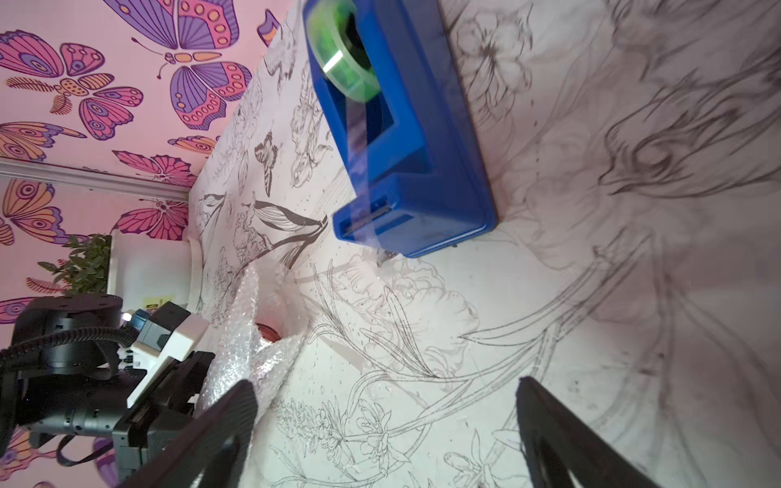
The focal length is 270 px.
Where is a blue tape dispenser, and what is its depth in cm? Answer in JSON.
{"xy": [402, 147], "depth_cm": 12.3}
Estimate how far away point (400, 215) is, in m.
0.108
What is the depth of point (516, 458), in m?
0.128
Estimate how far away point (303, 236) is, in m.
0.286
